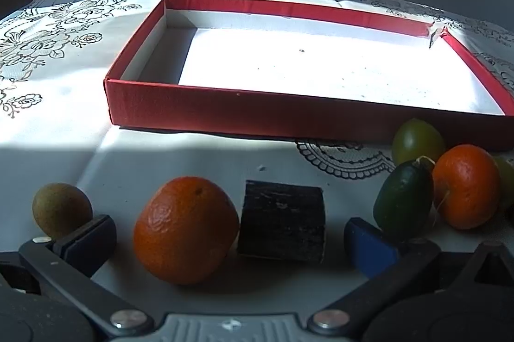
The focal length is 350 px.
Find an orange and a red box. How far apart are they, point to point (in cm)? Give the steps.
Orange: at (184, 234), depth ≈ 11.4 cm
Red box: at (148, 105), depth ≈ 19.9 cm
Gap across the image ≈ 6.1 cm
Depth gap = 19.9 - 11.4 = 8.5 cm
Straight-line distance = sqrt(gap across the image^2 + depth gap^2) = sqrt(6.1^2 + 8.5^2) = 10.5 cm
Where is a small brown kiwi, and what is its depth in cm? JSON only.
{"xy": [60, 207], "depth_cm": 13.3}
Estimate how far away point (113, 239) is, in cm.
13.5
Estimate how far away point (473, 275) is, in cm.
6.6
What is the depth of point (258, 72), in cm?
27.7
